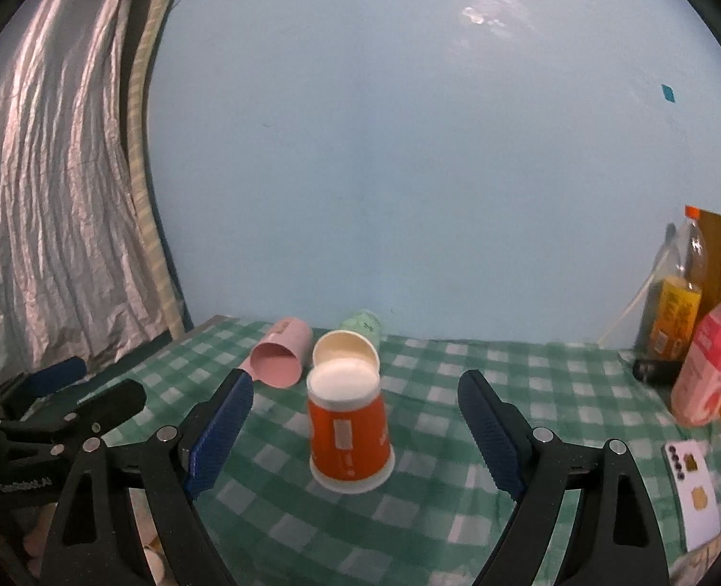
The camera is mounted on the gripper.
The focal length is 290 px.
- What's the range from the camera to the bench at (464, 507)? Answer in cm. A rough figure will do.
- I'd estimate 20 centimetres.
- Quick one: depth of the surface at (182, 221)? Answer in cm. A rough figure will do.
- 60 centimetres or so.
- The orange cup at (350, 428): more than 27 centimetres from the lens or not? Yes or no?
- no
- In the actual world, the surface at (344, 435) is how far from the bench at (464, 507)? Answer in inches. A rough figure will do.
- I get 5 inches.
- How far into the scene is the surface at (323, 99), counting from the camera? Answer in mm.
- 405 millimetres or so.
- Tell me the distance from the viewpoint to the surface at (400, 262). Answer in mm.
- 468 millimetres, roughly.
